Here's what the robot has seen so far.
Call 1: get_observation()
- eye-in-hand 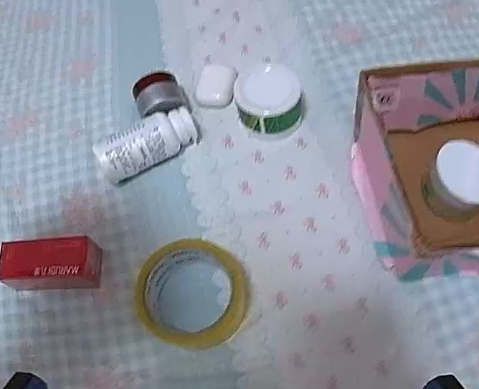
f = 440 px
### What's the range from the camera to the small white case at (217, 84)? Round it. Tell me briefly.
Approximately 49 cm.

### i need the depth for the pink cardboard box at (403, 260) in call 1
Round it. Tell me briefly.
Estimated at 36 cm.

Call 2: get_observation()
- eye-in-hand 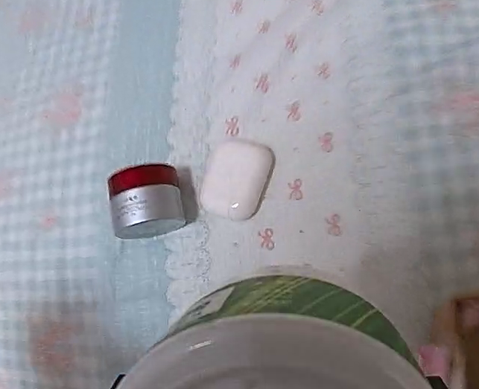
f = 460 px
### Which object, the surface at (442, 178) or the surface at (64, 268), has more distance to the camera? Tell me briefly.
The surface at (64, 268), by depth.

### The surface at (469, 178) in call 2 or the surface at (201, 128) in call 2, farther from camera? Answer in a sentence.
The surface at (201, 128) in call 2 is the farther one.

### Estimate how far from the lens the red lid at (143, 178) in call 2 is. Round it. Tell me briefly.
Approximately 31 cm.

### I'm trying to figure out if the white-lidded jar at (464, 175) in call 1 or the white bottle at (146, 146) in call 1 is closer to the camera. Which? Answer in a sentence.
That's the white-lidded jar.

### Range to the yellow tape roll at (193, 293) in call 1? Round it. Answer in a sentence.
It's roughly 40 cm from the lens.

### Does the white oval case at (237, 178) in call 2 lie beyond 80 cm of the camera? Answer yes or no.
no

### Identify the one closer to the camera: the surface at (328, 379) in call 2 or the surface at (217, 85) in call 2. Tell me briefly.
Looks like the surface at (328, 379) in call 2.

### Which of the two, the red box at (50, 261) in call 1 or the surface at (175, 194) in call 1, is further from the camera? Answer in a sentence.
I'd go with the surface at (175, 194) in call 1.

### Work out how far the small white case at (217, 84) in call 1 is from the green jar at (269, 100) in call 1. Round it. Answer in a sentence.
The distance is about 9 cm.

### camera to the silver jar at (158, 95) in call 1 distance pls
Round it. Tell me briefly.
About 46 cm.

